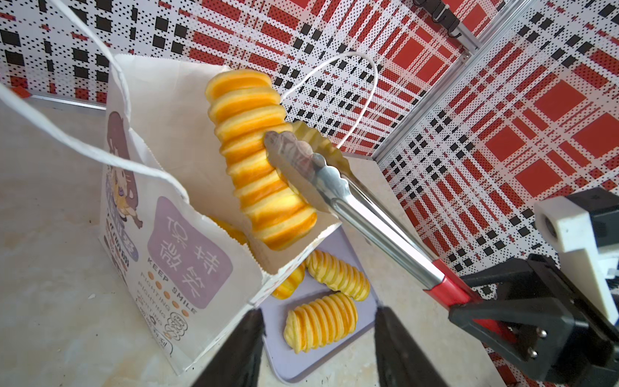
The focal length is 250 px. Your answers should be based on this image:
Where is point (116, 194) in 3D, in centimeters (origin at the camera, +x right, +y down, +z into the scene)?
(-17.0, 0.1, 22.9)

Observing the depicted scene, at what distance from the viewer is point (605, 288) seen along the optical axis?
0.589 feet

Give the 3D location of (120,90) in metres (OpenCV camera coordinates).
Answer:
(-0.134, -0.068, 0.179)

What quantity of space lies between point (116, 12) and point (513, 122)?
35.99 inches

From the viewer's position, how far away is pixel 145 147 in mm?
170

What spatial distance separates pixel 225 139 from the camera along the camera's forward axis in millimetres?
191

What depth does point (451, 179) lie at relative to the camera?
0.781m

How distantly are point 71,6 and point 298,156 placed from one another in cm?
48.4

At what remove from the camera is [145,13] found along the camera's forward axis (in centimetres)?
42.7

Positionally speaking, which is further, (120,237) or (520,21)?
(520,21)

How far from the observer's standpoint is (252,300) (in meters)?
0.192

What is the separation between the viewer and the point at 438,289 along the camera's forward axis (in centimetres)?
21.9

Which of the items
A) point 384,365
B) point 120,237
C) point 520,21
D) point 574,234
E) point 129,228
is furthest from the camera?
point 520,21

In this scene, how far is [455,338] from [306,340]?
0.439m

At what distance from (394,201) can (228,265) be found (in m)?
0.746

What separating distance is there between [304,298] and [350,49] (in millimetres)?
546

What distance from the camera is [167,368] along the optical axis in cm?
32.8

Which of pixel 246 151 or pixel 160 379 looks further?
pixel 160 379

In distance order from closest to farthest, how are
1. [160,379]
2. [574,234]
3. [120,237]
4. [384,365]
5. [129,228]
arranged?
[384,365] → [574,234] → [129,228] → [120,237] → [160,379]

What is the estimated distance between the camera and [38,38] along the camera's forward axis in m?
0.410

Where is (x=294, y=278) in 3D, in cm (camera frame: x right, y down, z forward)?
(-2.4, 13.4, 43.6)

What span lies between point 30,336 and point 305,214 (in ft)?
1.085
